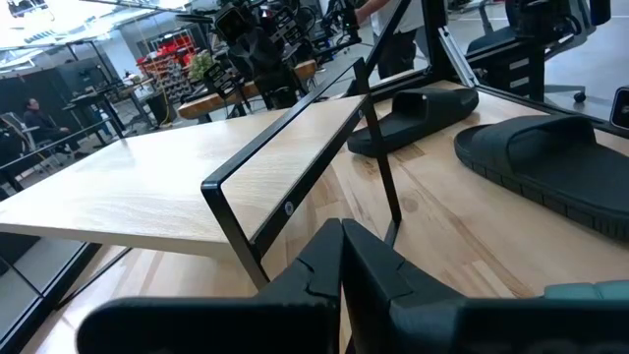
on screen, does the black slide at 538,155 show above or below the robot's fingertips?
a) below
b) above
b
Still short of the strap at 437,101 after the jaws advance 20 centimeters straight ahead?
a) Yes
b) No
a
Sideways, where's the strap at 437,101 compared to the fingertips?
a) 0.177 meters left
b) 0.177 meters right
b
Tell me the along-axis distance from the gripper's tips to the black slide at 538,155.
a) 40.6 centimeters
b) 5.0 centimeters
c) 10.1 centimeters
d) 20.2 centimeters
d
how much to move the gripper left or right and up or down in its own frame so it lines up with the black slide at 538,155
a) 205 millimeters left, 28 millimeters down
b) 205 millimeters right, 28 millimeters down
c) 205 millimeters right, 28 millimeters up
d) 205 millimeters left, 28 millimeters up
b
